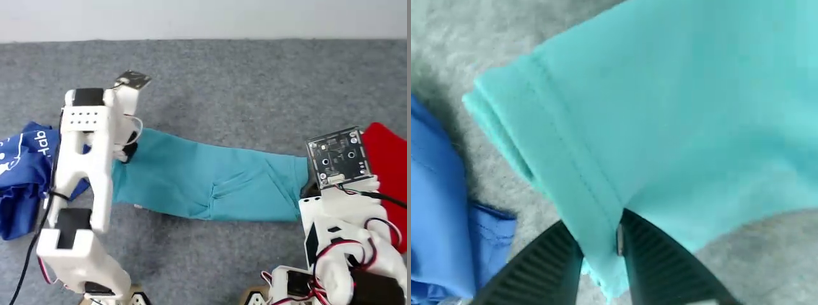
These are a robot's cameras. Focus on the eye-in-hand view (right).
The estimated depth of the spot at (517, 230) from the camera is 8 inches.
The spot at (517, 230) and the teal shirt at (681, 109) are 5 inches apart.
The segment joining the spot at (466, 26) and the spot at (811, 165) has a length of 8 inches.
